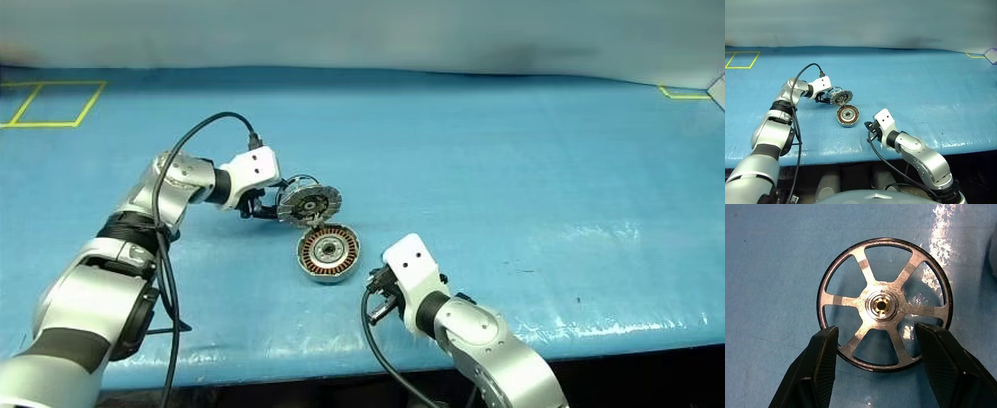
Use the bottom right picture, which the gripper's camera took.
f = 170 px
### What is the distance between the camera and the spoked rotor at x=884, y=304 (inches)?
Roughly 4.0 inches.

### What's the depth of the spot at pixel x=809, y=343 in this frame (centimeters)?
Approximately 7.9 centimeters.

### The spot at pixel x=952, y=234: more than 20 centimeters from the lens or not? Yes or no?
no

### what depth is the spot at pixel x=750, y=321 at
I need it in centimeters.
The spot at pixel x=750, y=321 sits about 15.6 centimeters away.

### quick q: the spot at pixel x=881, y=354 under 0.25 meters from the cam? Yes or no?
yes

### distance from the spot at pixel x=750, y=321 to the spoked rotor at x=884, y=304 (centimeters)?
Best guess: 13.2 centimeters.

